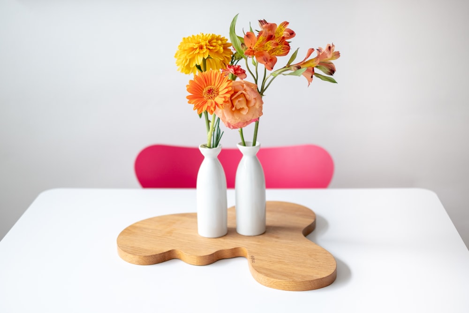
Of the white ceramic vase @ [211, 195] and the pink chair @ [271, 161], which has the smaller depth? the white ceramic vase
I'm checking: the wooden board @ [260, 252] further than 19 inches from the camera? yes
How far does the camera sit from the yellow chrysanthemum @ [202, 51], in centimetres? roughly 116.7 centimetres
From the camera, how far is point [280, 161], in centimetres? roughly 176.7 centimetres
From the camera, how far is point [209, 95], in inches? roughly 45.3 inches
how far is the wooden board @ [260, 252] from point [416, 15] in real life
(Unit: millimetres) roughly 1031 millimetres
